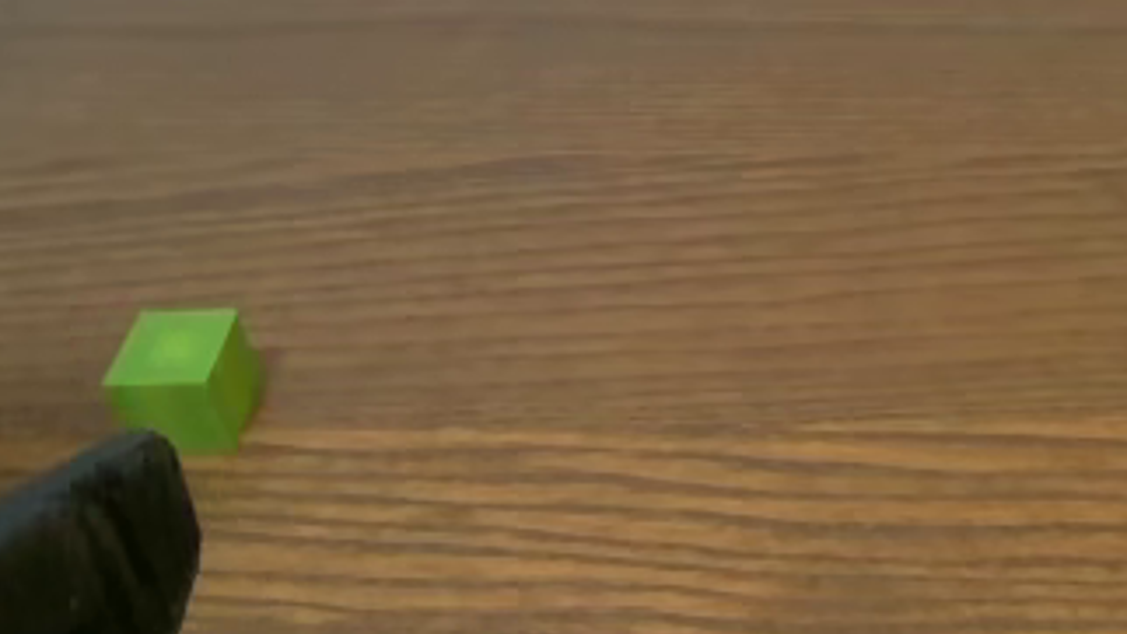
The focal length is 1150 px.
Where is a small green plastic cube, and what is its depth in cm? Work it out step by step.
Location: (187, 369)
Opposite edges: (128, 340), (253, 403)
Size in the image = √((253 - 128)² + (403 - 340)²) = 140 px
True size ≈ 3.6 cm
Distance = focal length × true size / size in the image = 1150 × 3.6 / 140 = 29.6 cm
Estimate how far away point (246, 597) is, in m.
0.265
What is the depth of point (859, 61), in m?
0.456
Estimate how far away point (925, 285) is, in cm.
35.1
